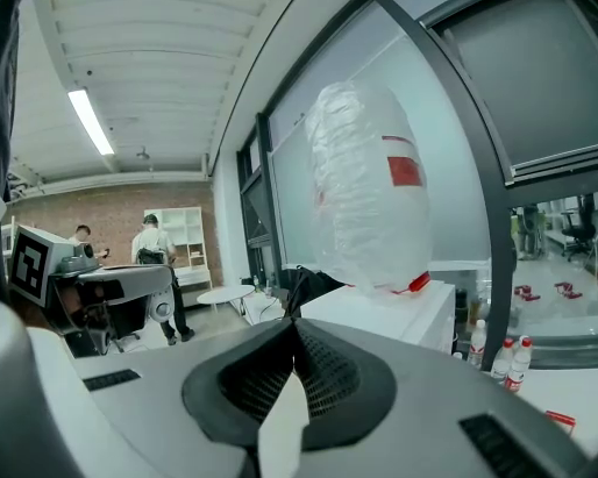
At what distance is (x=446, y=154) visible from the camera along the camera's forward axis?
0.649 m

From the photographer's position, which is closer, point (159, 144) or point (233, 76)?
point (233, 76)

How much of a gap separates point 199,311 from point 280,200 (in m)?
2.963

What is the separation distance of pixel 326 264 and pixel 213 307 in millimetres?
3674

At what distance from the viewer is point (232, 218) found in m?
2.913

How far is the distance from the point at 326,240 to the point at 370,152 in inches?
8.29

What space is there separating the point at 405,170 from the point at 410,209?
8.3cm

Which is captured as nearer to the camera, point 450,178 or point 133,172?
point 450,178

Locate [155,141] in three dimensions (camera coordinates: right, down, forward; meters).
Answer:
(-2.610, -1.762, 2.348)

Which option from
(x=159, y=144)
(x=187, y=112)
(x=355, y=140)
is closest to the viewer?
(x=355, y=140)

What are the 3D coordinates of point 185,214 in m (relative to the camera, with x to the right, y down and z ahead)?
(-2.480, -0.518, 3.388)

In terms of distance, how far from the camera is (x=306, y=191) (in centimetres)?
158.9

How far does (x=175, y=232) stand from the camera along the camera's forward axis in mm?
3232

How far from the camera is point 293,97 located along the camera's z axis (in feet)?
5.175

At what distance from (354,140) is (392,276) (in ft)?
0.952

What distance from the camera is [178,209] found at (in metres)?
3.304

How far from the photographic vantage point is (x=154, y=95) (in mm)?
1465

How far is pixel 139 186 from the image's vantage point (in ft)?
9.671

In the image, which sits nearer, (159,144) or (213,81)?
(213,81)

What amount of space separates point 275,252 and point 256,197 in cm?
102.4

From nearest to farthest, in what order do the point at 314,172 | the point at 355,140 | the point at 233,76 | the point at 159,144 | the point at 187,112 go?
the point at 355,140 → the point at 314,172 → the point at 233,76 → the point at 187,112 → the point at 159,144

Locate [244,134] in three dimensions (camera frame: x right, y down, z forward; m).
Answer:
(-0.884, -1.725, 2.531)

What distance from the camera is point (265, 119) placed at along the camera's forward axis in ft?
6.932
